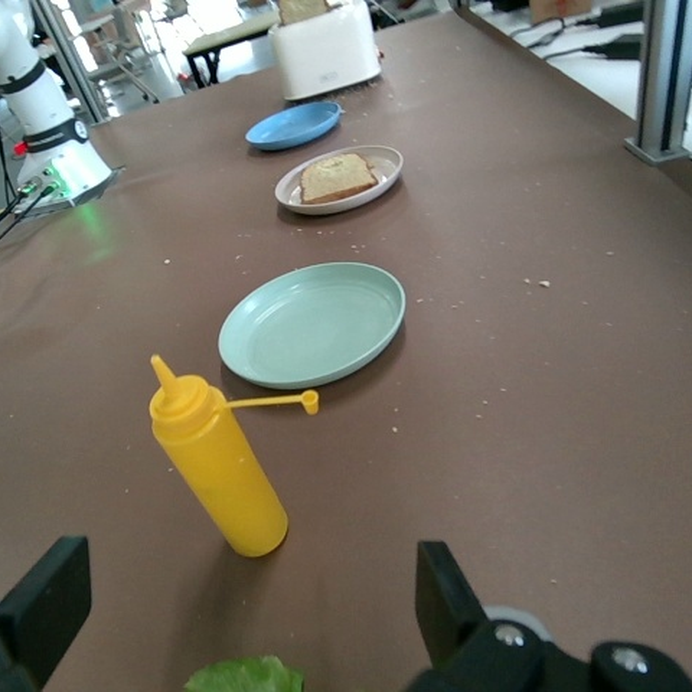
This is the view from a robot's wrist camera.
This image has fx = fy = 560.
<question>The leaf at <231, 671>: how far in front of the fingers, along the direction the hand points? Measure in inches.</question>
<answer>5.7 in</answer>
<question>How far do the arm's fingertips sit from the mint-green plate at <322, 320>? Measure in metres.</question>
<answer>0.443 m</answer>
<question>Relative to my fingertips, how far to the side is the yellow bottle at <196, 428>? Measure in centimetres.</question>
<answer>left: 4.5 cm</answer>
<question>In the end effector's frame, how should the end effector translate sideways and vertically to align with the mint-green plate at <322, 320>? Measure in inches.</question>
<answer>right: 1.7 in, then up: 1.5 in</answer>
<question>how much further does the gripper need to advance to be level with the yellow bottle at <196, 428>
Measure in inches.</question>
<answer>6.4 in</answer>
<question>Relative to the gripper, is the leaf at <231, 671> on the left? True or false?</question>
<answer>true</answer>
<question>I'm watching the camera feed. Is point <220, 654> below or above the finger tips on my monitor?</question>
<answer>below</answer>
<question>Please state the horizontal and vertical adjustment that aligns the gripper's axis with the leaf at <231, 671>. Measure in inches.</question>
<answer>left: 1.0 in, then down: 5.8 in</answer>
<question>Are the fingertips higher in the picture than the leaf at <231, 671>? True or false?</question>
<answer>true</answer>
